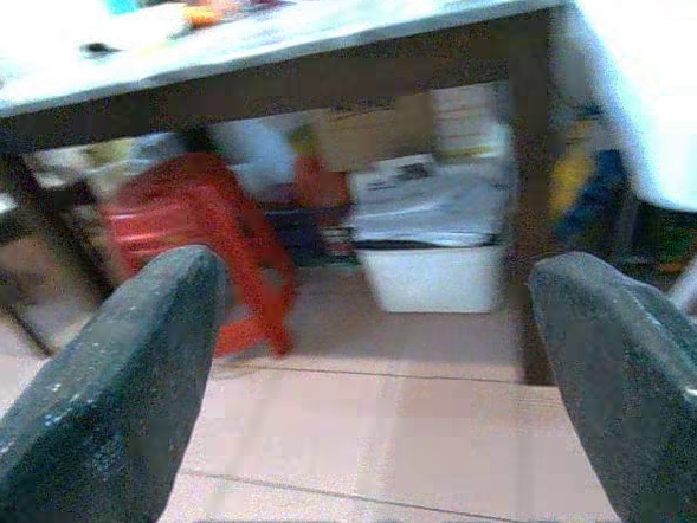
Measured from the camera, the closer of point [539, 396] and point [636, 46] is point [636, 46].
The 3D distance between point [476, 5] and point [1, 97] comes to 843 millimetres.
The camera sees point [476, 5] at a depth of 515 millimetres.
The real-world distance between point [636, 46] and point [45, 236] is approximately 1099 millimetres.
From the lens, point [218, 8] is about 986 millimetres away.
Depth comparison of point [45, 236] and point [1, 97]: the farther is point [45, 236].
